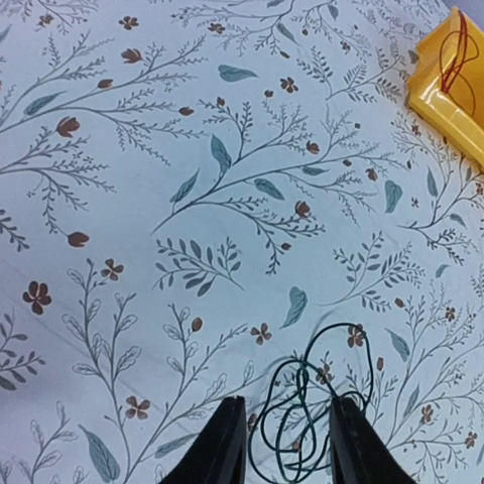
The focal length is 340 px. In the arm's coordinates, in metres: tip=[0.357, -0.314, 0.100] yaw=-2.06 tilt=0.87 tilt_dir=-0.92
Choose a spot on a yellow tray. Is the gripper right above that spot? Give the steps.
Yellow tray: at (464, 86)
Where the gripper would land: (212, 381)
Gap right in the image ≈ 0.296 m
Gap up in the image ≈ 0.330 m
Image right, in the arm's axes = (cos(yaw), sin(yaw)) = (cos(-2.06), sin(-2.06)) = (-0.470, -0.883)
Image up, in the arm's axes = (-sin(yaw), cos(yaw)) = (0.883, -0.470)
Move = gap right * image right + gap up * image up = 0.296 * (-0.470, -0.883) + 0.330 * (0.883, -0.470) = (0.152, -0.416) m
New position = tip + move = (0.357, -0.314) + (0.152, -0.416) = (0.509, -0.730) m
Length of the move = sqrt(0.152^2 + (-0.416)^2) = 0.443 m
Lined up (within 0.02 m)? 0.443 >= 0.02, so no
